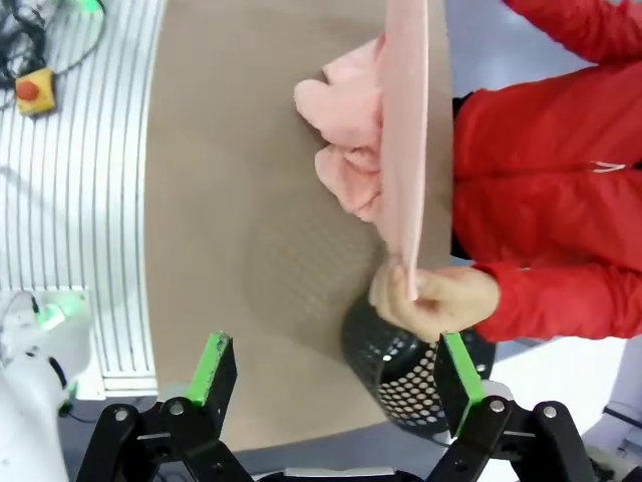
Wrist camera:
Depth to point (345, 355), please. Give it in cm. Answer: ~64.4 centimetres
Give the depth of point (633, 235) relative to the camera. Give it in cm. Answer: ~40.6 centimetres
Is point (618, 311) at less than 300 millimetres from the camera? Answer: no
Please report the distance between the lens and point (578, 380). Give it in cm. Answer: ~108.8 centimetres
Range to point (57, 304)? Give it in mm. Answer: ~575 millimetres
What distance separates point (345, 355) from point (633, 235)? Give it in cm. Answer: ~53.7 centimetres
